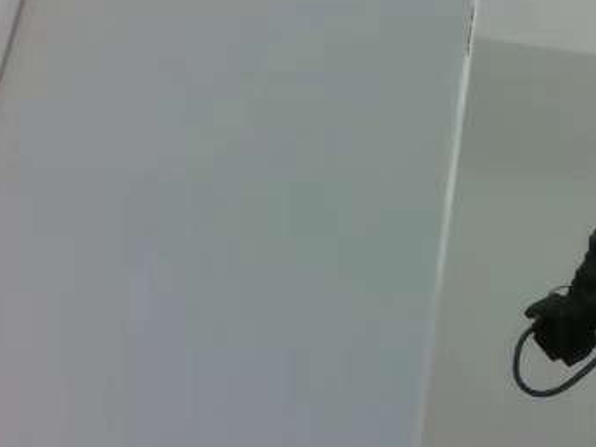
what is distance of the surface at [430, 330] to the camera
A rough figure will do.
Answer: Approx. 84 cm.
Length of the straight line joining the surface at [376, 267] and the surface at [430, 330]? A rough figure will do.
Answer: Approx. 7 cm.
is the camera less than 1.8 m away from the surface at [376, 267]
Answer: Yes.
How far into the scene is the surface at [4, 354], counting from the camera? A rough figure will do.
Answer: Approx. 82 cm.
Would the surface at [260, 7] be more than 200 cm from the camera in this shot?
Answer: No.
